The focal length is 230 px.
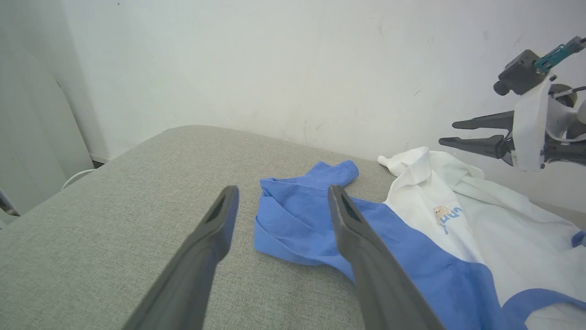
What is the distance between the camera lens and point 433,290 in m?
0.201

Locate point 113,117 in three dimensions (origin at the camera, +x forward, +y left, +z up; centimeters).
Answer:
(74.5, 59.3, 14.0)

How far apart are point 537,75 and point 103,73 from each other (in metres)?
0.956

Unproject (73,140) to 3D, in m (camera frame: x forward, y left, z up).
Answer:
(0.756, 0.750, 0.064)

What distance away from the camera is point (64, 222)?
0.243m

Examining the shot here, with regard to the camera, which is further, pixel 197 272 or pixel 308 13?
pixel 308 13

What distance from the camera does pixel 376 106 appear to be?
548 millimetres

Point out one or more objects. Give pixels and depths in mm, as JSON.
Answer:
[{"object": "plain pale wall", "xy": [274, 69], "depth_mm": 555}]

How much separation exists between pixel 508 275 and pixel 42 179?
1.069 meters

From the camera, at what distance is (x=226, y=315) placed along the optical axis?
0.181 meters

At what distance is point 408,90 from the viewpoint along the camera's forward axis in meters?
0.513

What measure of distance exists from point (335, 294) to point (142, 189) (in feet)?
0.866

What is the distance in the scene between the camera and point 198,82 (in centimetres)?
61.5

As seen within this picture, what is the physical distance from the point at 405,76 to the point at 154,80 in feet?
2.168

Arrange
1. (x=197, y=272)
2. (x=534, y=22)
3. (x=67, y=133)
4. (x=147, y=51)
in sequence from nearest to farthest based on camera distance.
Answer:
(x=197, y=272) < (x=534, y=22) < (x=147, y=51) < (x=67, y=133)

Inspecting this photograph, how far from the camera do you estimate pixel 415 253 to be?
23.1cm

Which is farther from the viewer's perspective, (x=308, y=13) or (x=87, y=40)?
(x=87, y=40)

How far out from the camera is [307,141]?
2.089 ft
